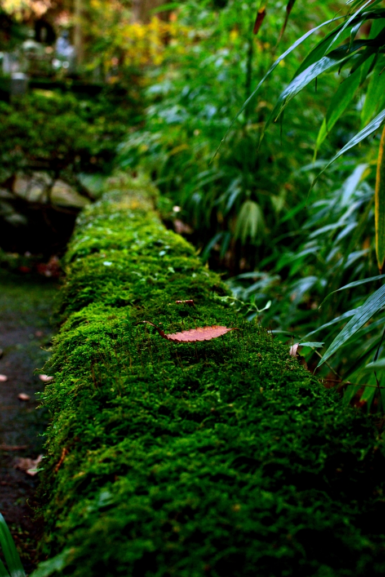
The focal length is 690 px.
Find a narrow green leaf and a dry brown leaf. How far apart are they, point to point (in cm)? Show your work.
Narrow green leaf: at (269, 72), depth ≈ 66.3 cm
Dry brown leaf: at (194, 333), depth ≈ 67.5 cm
Difference in the image plane ≈ 26.3 cm
Depth difference = 67.5 - 66.3 = 1.2 cm
Straight-line distance = sqrt(difference in the image plane^2 + depth difference^2) = sqrt(26.3^2 + 1.2^2) = 26.3 cm
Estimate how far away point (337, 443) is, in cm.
53.6
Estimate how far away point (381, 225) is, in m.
0.710
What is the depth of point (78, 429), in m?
0.565
